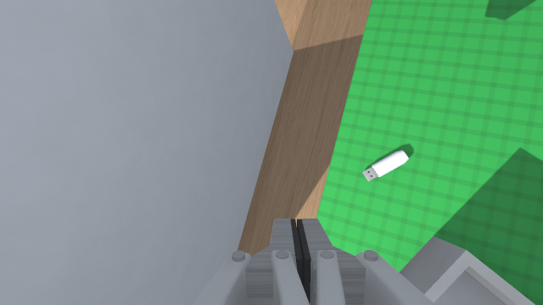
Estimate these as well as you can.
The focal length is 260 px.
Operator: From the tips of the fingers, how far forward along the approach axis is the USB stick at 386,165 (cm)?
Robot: 15.7cm
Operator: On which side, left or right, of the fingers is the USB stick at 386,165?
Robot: Right
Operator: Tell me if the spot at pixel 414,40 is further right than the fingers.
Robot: Yes
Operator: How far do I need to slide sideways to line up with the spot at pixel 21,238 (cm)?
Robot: 34.1cm left
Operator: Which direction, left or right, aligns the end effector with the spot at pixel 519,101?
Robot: Right
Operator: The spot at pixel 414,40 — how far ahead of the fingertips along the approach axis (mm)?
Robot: 210mm
